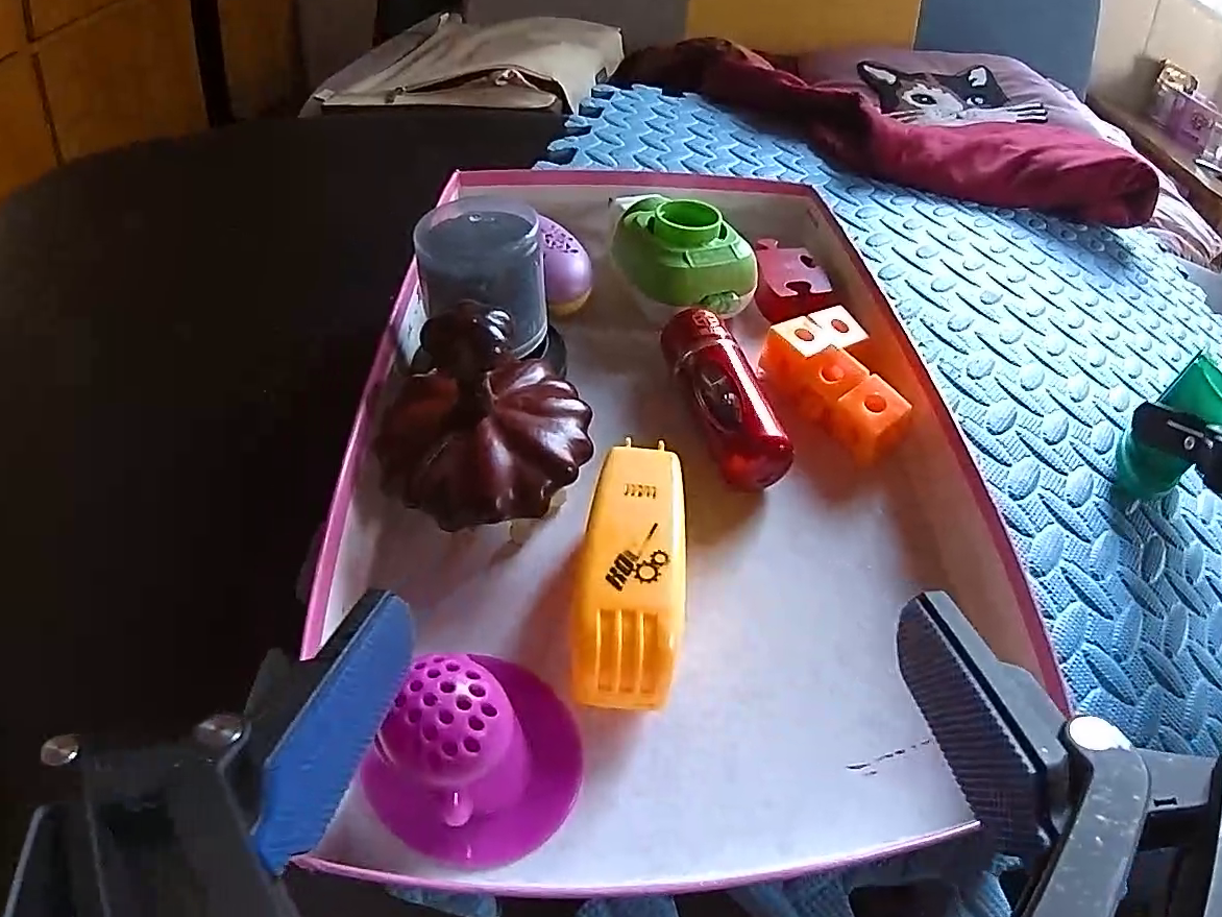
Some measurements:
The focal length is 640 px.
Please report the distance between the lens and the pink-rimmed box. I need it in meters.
0.148 meters
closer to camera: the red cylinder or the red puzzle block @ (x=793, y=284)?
the red cylinder
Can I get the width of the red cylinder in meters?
0.024 meters
